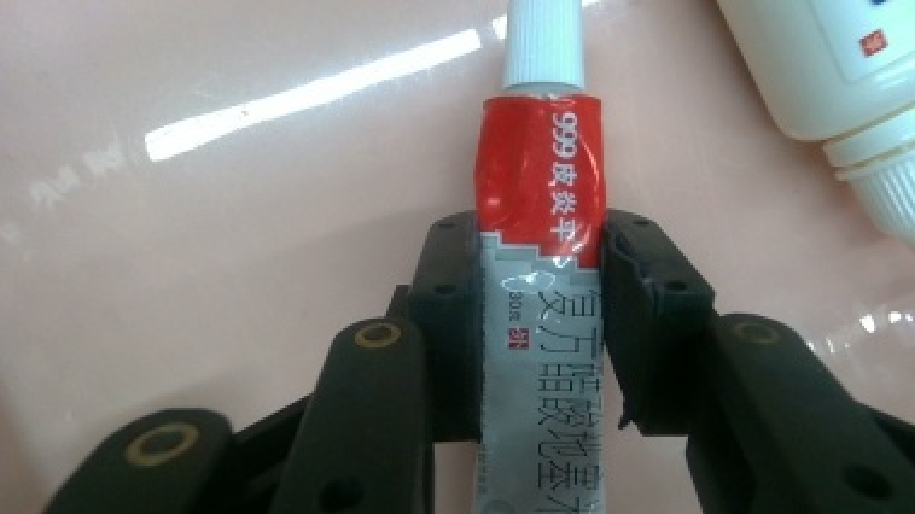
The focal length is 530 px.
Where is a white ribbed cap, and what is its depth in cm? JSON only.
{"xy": [532, 54], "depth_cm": 8.5}
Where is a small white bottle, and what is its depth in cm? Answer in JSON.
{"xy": [855, 61], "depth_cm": 8.0}
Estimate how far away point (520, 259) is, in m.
0.093
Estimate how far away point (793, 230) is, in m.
0.108
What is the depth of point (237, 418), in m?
0.109
